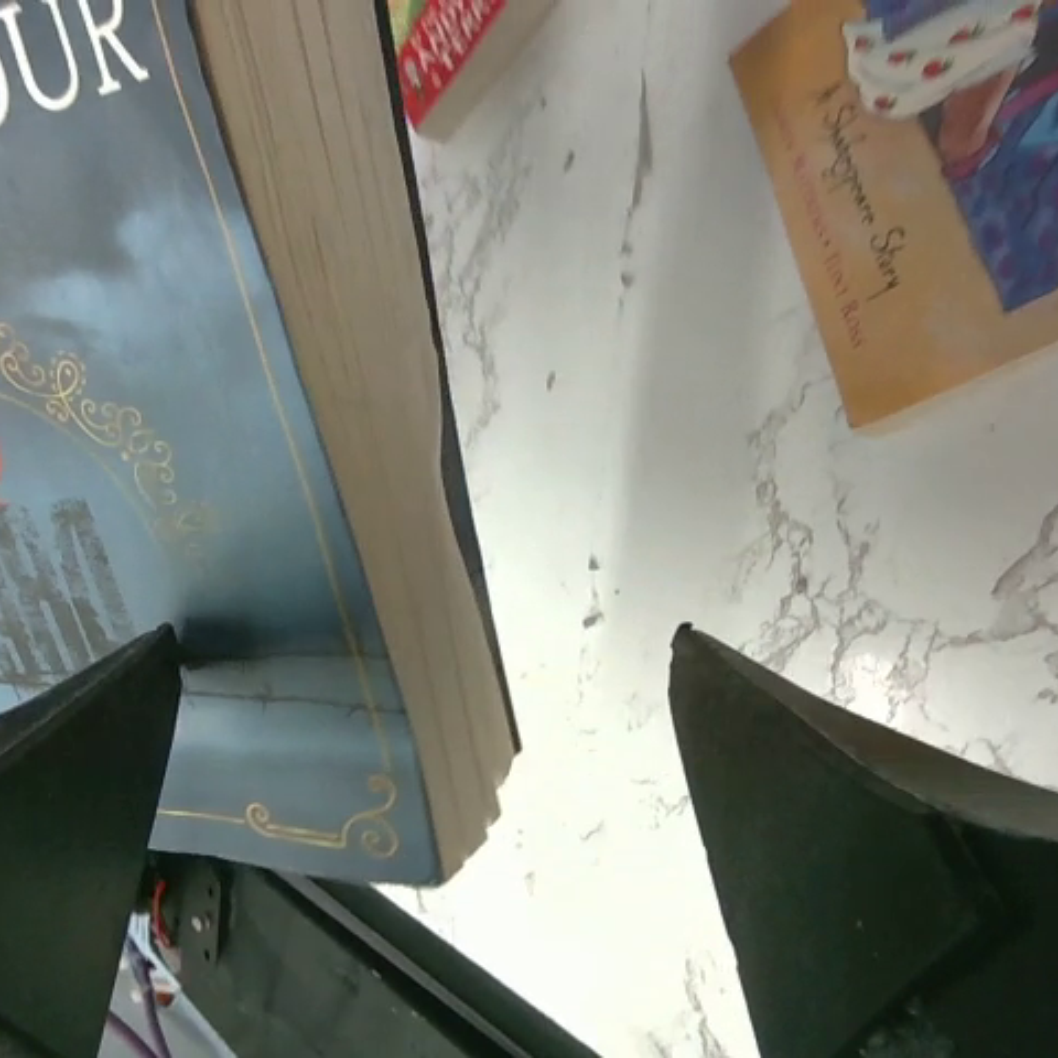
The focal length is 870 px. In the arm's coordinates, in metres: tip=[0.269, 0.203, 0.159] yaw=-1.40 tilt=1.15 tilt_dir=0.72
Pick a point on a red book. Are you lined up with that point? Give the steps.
Red book: at (455, 45)
Spot straight below the gripper: (423, 651)
Error right in the picture ≈ -0.122 m (measured parallel to the ground, though from here the point appears right of the landing spot)
Error up in the picture ≈ 0.211 m
Picture right, in the arm's axes = (cos(yaw), sin(yaw)) = (cos(-1.40), sin(-1.40)) = (0.170, -0.985)
Picture up, in the arm's axes = (-sin(yaw), cos(yaw)) = (0.985, 0.170)
Move = error right * picture right + error up * picture up = -0.122 * (0.170, -0.985) + 0.211 * (0.985, 0.170) = (0.187, 0.156) m
Target = tip + move = (0.269, 0.203) + (0.187, 0.156) = (0.456, 0.359) m
Distance to move = sqrt(0.187^2 + 0.156^2) = 0.244 m
Lined up (within 0.02 m)? 0.244 >= 0.02, so no
